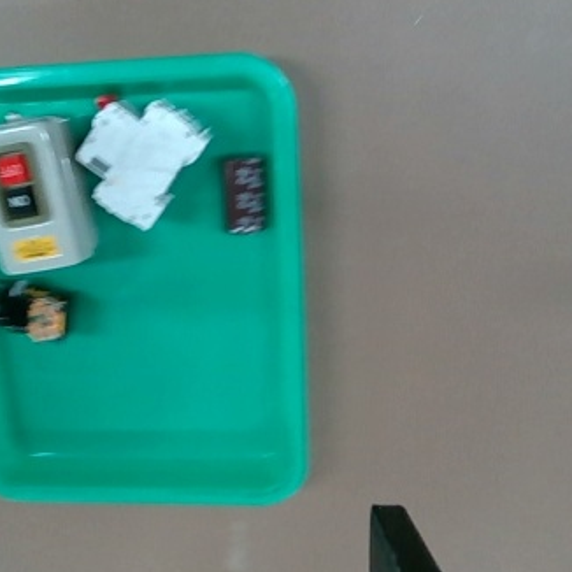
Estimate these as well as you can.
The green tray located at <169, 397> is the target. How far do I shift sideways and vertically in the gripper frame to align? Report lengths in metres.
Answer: left 0.027, down 0.074
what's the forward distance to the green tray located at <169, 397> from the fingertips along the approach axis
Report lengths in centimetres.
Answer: 36.2
